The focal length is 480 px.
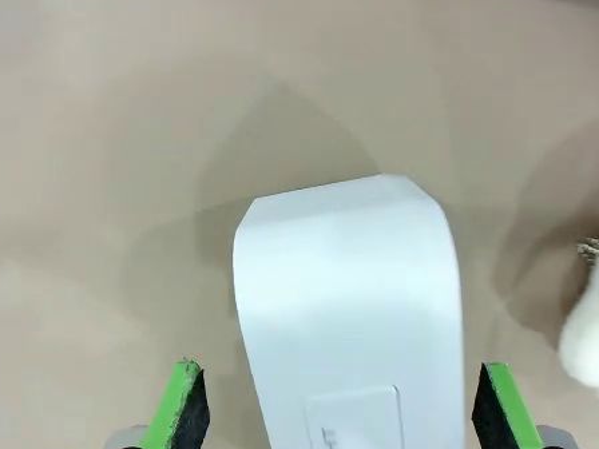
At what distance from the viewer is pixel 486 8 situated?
5.89 inches

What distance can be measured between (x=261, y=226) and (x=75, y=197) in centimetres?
9.0

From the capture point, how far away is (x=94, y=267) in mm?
170

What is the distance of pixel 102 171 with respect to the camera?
16.2 centimetres

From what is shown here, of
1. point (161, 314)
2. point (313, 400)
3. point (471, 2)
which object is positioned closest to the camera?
point (313, 400)

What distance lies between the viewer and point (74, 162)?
16.1 cm

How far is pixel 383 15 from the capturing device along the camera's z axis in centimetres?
15.1

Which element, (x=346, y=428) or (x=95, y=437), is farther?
(x=95, y=437)

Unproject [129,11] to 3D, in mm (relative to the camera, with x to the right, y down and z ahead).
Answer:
(-59, -74, 150)

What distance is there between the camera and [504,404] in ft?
0.36

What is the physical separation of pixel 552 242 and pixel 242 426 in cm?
14.4

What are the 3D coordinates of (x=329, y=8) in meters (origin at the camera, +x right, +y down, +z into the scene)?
(0.009, -0.072, 0.151)

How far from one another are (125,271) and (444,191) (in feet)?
0.39

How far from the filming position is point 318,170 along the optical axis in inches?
6.41

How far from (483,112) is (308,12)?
6.9cm

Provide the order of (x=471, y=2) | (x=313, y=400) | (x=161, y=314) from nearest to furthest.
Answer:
(x=313, y=400)
(x=471, y=2)
(x=161, y=314)

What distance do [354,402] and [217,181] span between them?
9.0cm

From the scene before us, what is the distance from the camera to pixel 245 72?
0.15 metres

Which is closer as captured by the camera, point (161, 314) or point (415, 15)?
point (415, 15)

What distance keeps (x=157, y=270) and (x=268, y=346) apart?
0.08 m

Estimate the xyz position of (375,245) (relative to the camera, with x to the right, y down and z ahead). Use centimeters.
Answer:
(1.6, 0.4, 10.2)

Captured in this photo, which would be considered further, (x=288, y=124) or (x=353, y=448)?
(x=288, y=124)

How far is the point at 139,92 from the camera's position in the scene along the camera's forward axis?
0.513 ft
